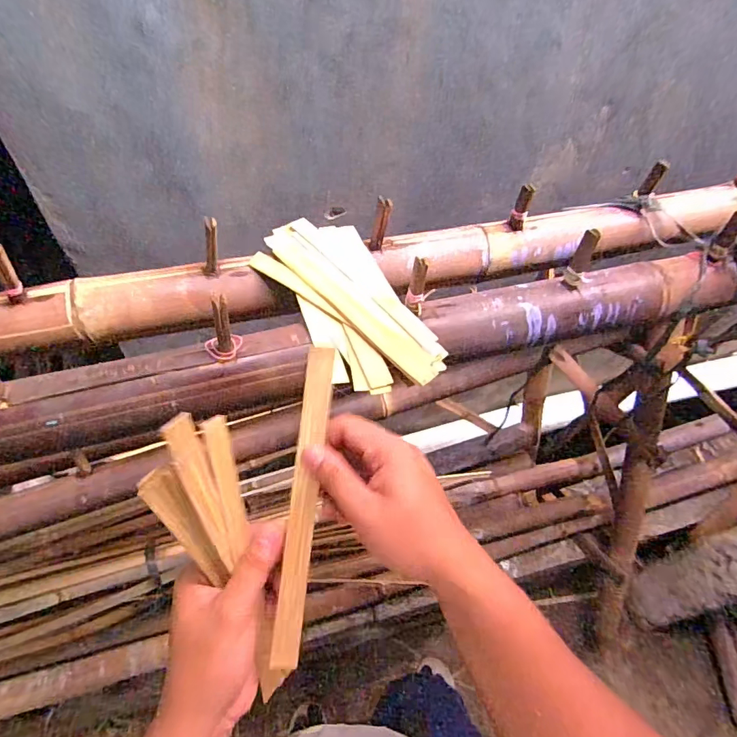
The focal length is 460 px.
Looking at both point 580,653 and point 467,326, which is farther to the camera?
point 580,653

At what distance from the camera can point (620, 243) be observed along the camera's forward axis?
628 mm

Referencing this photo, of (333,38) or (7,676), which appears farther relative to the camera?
(7,676)

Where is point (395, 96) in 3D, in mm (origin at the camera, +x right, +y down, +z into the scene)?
(35, -372, 635)

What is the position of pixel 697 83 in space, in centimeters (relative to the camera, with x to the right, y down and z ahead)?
(52.2, -45.6, 77.4)

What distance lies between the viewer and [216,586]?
31.9cm

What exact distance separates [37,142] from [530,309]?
61.5cm

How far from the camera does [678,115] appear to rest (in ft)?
2.667

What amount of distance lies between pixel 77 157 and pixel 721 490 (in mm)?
1528

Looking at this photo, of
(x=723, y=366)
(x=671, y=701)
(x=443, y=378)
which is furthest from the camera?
(x=723, y=366)

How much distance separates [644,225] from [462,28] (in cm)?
34.1

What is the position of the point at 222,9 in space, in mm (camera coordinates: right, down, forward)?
(-160, -394, 494)

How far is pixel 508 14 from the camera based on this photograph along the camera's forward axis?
595 millimetres

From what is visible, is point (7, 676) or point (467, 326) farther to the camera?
point (7, 676)

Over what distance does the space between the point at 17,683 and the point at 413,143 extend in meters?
1.231

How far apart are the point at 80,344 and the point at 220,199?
1.021ft

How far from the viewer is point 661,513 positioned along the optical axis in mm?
1353

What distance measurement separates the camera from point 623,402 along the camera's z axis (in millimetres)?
1051

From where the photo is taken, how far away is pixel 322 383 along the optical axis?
342mm

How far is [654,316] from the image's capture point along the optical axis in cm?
53.1

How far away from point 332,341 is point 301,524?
170 mm

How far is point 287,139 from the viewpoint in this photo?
2.083 feet

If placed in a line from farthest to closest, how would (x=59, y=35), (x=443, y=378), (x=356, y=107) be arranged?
1. (x=443, y=378)
2. (x=356, y=107)
3. (x=59, y=35)
